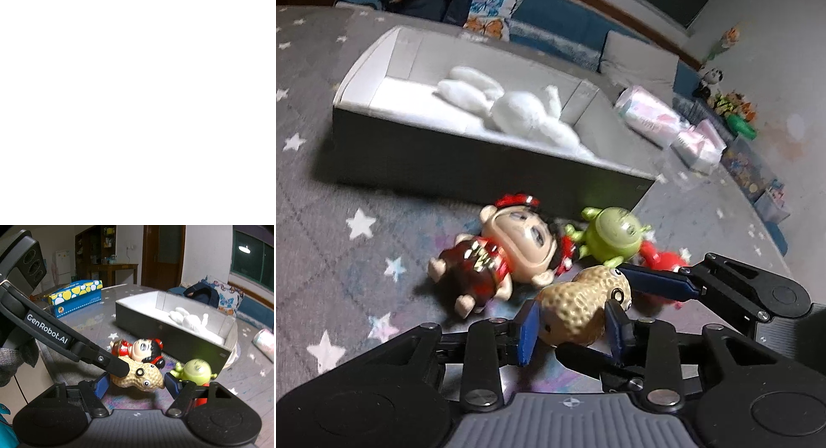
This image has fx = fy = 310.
Distance (the white plush rabbit seen at <519, 109>, the green alien toy seen at <612, 235>) = 15.9 cm.
the surface at <332, 67> range from camera = 29.6 cm.
the white plush rabbit seen at <519, 109> or the surface at <770, 66> in front = The white plush rabbit seen at <519, 109>.
measured depth of the green alien toy seen at <612, 235> = 25.2 cm.
sensor-to-grey box seen at <470, 163> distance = 22.5 cm.
straight-line distance the grey box seen at <470, 163> to the surface at <711, 77> = 262.2 cm.
the surface at <481, 2> distance from the surface at <770, 66> = 208.0 cm.
sensor-to-surface at <468, 214> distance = 25.4 cm.
